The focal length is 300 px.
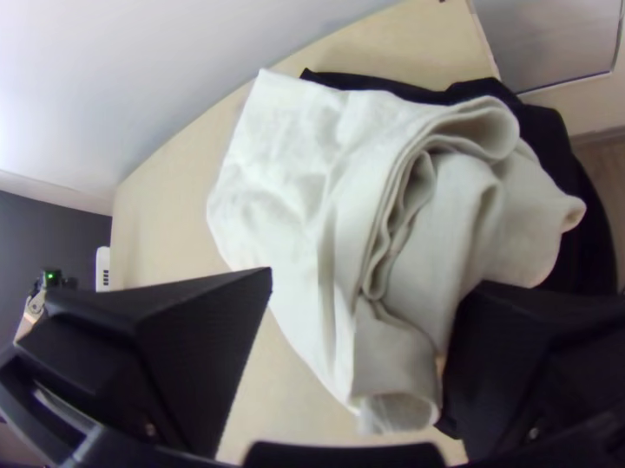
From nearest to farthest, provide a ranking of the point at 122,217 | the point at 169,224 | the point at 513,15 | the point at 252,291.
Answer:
the point at 252,291 → the point at 513,15 → the point at 169,224 → the point at 122,217

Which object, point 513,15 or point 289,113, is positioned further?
point 513,15

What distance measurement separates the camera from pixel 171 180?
0.52 meters

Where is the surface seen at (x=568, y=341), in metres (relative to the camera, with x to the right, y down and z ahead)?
(0.043, 0.021, 0.035)

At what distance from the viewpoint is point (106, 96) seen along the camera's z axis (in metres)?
0.46

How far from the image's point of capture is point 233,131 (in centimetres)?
38.6

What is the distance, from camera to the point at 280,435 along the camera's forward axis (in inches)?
10.91

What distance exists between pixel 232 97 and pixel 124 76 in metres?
0.24

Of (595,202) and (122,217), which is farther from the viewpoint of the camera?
(122,217)

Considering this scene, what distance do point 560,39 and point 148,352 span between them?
0.59 m

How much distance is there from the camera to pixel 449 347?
0.08 m

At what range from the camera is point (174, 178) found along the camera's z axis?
511 mm

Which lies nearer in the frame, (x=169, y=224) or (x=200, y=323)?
(x=200, y=323)

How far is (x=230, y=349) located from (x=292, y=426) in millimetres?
257

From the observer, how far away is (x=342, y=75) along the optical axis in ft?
0.82

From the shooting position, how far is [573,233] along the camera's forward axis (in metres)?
0.11

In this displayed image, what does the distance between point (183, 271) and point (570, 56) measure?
0.78 m

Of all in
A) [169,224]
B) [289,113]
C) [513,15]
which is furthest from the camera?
[169,224]

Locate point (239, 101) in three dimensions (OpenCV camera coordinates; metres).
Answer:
(-0.109, -0.185, 0.387)

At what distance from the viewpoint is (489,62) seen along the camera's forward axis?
0.17 m

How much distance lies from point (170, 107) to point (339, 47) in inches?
16.65

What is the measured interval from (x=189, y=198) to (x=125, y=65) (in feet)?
0.89

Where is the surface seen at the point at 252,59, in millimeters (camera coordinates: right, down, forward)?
(-104, -273, 410)
